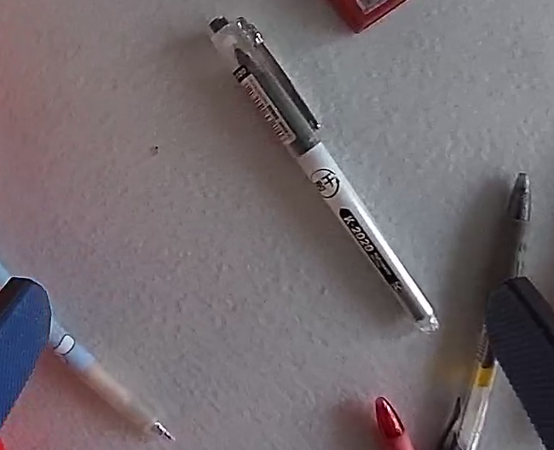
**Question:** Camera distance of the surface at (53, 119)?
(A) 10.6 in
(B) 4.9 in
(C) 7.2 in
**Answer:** (C) 7.2 in

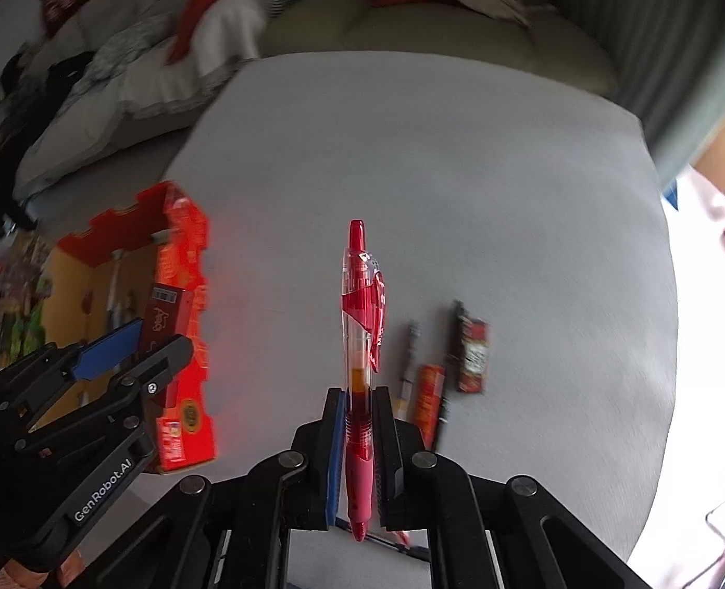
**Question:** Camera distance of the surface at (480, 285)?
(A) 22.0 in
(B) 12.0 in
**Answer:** (B) 12.0 in

